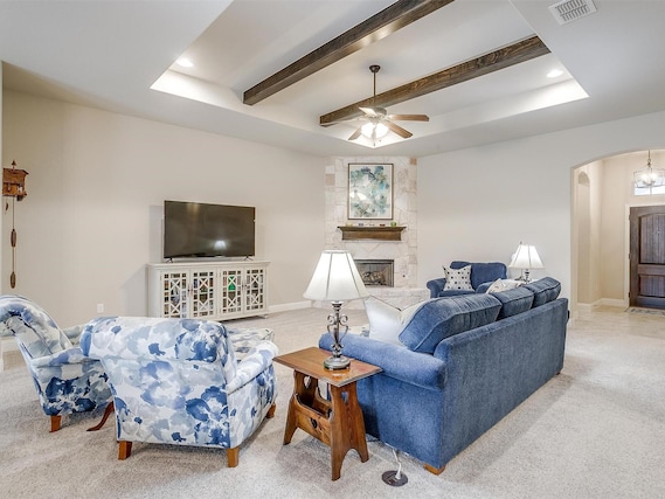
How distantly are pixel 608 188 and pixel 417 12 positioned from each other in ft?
22.4

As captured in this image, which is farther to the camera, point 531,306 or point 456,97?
point 456,97

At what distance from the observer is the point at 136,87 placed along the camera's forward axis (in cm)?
415

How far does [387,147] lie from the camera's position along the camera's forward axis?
6.59 metres

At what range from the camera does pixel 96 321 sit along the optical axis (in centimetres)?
200

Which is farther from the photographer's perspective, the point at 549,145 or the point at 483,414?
the point at 549,145

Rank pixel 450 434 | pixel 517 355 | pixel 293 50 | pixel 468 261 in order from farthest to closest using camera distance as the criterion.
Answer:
pixel 468 261, pixel 293 50, pixel 517 355, pixel 450 434

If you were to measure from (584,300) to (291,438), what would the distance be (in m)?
6.69

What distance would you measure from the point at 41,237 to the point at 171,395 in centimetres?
369

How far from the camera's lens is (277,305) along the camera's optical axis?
6.59m

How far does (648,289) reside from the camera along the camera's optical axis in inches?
279

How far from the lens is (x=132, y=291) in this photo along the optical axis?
204 inches

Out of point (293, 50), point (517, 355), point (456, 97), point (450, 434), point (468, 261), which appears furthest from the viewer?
point (468, 261)

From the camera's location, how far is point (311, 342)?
4.61m

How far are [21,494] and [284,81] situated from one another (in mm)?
3929

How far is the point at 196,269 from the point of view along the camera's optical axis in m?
5.24

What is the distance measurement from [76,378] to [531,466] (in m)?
2.84

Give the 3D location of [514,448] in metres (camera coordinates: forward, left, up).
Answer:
(2.26, -1.11, -1.21)

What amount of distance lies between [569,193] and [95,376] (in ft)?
19.7

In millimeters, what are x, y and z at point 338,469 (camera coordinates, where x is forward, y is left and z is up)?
(1978, -33, -1146)

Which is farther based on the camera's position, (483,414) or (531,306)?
(531,306)

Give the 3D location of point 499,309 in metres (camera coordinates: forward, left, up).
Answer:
(2.47, -1.11, -0.40)

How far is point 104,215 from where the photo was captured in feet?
16.3
